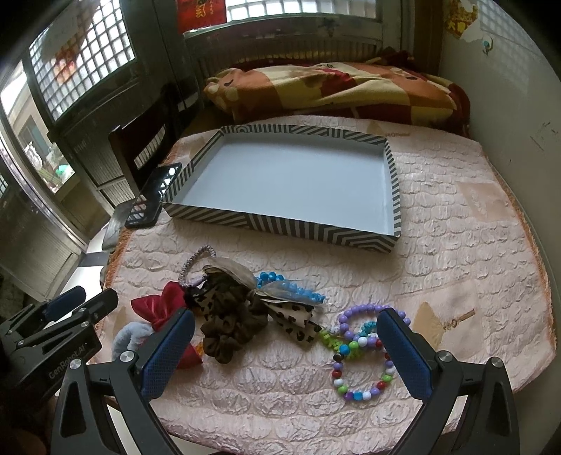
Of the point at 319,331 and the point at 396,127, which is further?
the point at 396,127

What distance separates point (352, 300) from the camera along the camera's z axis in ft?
0.71

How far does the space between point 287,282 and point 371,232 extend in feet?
0.34

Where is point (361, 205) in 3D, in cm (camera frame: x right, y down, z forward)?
(10.8, -5.7, 28.0)

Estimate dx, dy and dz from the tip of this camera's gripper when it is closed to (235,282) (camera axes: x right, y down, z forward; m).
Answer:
(-0.048, -0.002, 0.077)

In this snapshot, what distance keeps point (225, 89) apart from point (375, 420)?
0.59 m

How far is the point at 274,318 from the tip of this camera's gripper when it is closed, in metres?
0.08

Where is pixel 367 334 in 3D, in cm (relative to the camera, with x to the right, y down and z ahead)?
(8.5, 8.7, 19.1)

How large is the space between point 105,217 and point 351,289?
222.6 centimetres

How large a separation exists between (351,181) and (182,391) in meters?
0.36

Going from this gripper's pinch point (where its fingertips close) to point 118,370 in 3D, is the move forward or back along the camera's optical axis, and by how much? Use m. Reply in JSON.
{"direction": "back", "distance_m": 0.077}

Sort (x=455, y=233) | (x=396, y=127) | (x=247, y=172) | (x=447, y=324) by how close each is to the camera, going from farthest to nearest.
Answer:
(x=396, y=127) > (x=247, y=172) > (x=455, y=233) > (x=447, y=324)

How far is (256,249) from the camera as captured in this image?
0.857ft

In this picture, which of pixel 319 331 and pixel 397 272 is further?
pixel 397 272

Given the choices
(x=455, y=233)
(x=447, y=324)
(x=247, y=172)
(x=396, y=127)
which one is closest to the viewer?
(x=447, y=324)

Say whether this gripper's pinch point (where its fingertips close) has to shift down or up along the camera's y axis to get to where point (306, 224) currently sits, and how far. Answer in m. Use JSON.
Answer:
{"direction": "up", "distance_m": 0.061}

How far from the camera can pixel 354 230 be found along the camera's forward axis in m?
0.22

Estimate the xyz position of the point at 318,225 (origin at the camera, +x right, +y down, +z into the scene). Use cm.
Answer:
(3.8, -2.3, 22.6)

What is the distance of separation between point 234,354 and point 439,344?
222 mm

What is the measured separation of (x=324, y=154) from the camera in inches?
13.70

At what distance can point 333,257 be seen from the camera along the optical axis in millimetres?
245

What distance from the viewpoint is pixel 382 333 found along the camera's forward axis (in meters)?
0.10

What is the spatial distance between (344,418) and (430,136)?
0.54 metres

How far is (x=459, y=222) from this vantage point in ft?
0.83

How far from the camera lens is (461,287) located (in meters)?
0.20

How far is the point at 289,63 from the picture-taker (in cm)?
48.2
